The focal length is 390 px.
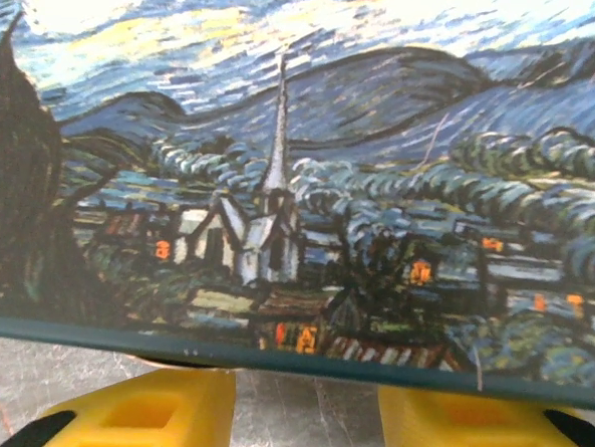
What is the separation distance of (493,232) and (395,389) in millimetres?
42

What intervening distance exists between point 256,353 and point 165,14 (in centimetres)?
5.6

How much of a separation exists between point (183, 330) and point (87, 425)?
0.080ft

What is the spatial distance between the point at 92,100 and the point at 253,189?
1.26 inches

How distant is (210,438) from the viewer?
0.07 m

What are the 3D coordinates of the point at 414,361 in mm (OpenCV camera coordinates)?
(16, 19, 53)

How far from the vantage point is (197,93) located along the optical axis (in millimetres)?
62

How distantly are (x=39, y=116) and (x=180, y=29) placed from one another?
27 mm

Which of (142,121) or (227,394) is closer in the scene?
(142,121)

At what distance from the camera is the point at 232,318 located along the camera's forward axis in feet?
0.18

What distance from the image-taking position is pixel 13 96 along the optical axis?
67 millimetres

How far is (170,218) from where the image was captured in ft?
0.19

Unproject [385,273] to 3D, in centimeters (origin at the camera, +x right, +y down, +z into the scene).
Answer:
(1.2, 0.7, 5.3)

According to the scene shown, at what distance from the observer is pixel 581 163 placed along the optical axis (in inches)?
2.05

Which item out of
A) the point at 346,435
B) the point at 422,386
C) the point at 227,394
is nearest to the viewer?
the point at 422,386

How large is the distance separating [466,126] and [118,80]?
0.06 meters

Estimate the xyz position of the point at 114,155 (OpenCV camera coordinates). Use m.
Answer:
(-0.028, -0.011, 0.061)

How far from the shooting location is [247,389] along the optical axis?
0.12 meters

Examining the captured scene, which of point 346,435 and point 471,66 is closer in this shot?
point 471,66

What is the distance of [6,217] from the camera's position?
62 millimetres

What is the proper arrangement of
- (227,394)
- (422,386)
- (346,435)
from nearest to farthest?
1. (422,386)
2. (227,394)
3. (346,435)

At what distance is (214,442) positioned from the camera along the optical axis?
75 millimetres

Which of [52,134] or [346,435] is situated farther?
[346,435]
